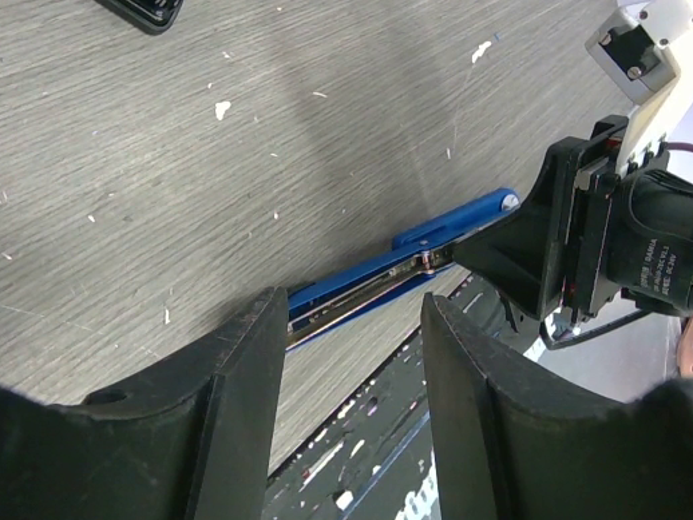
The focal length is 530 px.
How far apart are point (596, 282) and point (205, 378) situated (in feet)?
0.744

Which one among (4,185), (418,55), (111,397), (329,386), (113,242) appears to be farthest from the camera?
(418,55)

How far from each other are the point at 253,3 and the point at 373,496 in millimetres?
315

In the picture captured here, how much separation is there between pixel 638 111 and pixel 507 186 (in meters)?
0.214

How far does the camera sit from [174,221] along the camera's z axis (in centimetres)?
25.3

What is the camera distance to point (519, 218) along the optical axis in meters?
0.288

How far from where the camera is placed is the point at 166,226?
0.251m

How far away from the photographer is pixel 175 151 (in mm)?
251

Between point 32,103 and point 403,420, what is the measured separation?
29.4 centimetres

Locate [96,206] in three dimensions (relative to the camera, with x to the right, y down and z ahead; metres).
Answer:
(-0.109, -0.023, 0.230)

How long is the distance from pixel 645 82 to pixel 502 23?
0.231 metres

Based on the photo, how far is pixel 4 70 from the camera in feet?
0.666

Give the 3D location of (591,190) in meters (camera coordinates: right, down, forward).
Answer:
(0.112, -0.032, 0.235)

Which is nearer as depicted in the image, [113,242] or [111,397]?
[111,397]

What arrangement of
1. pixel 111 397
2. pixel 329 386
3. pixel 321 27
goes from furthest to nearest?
pixel 329 386
pixel 321 27
pixel 111 397

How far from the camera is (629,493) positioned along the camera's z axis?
0.139ft

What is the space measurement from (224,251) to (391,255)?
0.106m

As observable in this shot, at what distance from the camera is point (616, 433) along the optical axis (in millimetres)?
44

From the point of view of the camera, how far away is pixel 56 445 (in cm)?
4.2

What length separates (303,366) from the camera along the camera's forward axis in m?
0.313

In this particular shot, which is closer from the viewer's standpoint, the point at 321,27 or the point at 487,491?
the point at 487,491

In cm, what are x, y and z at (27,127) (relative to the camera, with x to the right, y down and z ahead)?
(-12.8, -5.3, 21.0)

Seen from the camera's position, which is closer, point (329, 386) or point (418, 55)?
point (329, 386)
